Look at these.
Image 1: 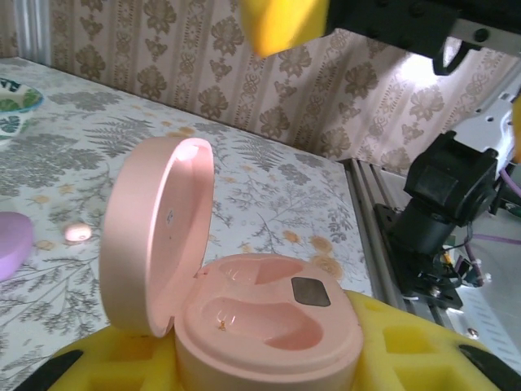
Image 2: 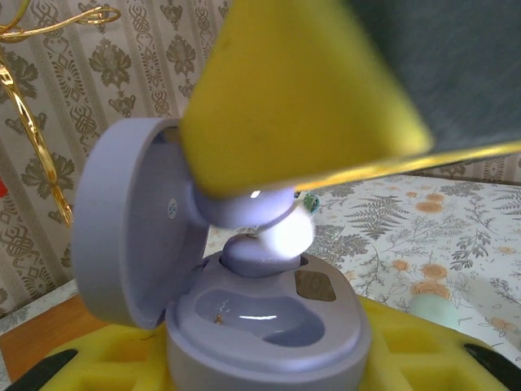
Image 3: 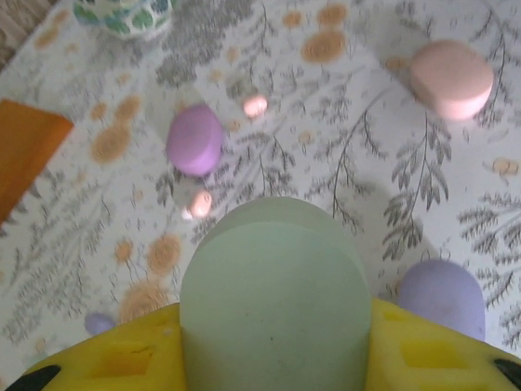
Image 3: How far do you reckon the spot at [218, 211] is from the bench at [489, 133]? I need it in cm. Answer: Roughly 19.5 centimetres.
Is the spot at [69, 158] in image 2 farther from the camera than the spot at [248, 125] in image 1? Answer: No.
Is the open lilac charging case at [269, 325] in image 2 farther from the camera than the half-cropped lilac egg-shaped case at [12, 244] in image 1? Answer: No.
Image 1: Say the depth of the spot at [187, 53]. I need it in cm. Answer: Roughly 65.0 centimetres.
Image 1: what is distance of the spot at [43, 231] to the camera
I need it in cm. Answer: Roughly 27.8 centimetres.
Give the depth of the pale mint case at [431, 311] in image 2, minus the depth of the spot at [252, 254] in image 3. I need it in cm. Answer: 22.6 centimetres.
